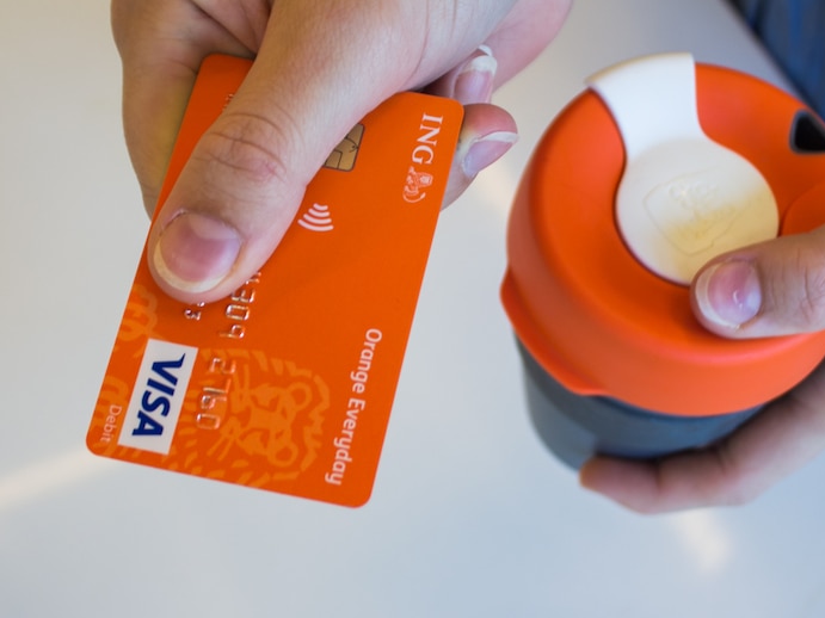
further back: the reusable coffee cup or the orange credit card seen at (287, 320) = the reusable coffee cup
the white plug on lid range from camera = 303 millimetres
closer to camera (the surface at (51, 511) vs the surface at (400, 271)) = the surface at (400, 271)
distance from camera to the surface at (226, 13) = 275 millimetres
the orange credit card seen at (287, 320) → the reusable coffee cup seen at (648, 251) length = 90 millimetres
estimated depth of the surface at (385, 215) = 249 millimetres
3D distance between the surface at (385, 215) and the white plug on lid seen at (678, 173) = 86 millimetres
